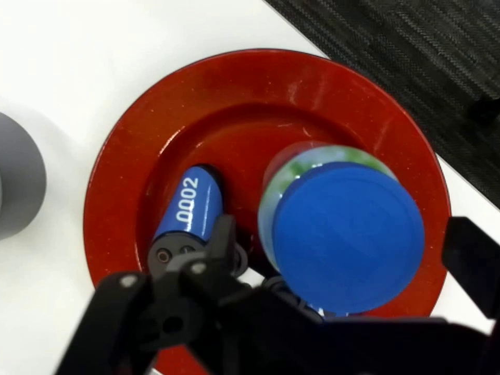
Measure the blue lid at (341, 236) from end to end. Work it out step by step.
Physical size ≈ 5.8 cm
Edge pixels: (275, 214), (419, 262)
Apparent size = √((419 − 275)² + (262 − 214)²) = 152 px
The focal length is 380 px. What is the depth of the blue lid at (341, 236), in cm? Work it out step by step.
Depth = focal length × physical size / apparent size = 380 × 5.8 / 152 = 14.5 cm
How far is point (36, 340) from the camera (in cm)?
30.9
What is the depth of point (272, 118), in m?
0.272
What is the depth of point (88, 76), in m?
0.277
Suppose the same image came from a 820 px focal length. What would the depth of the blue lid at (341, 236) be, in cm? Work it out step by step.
Depth = focal length × physical size / apparent size = 820 × 5.8 / 152 = 31.3 cm
